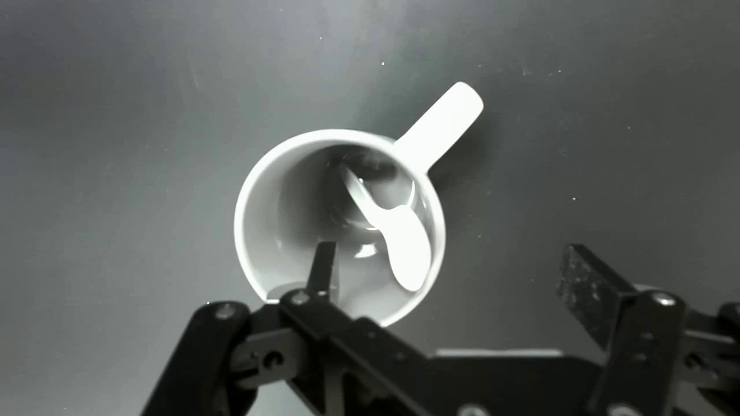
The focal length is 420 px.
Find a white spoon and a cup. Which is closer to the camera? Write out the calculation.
White spoon: at (396, 221), depth: about 18.2 cm
Cup: at (296, 212), depth: about 22.8 cm
Comparison: 18.2 < 22.8
Closer to the camera: white spoon
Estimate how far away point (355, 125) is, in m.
0.29
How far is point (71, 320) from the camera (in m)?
0.35
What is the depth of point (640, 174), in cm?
27.2
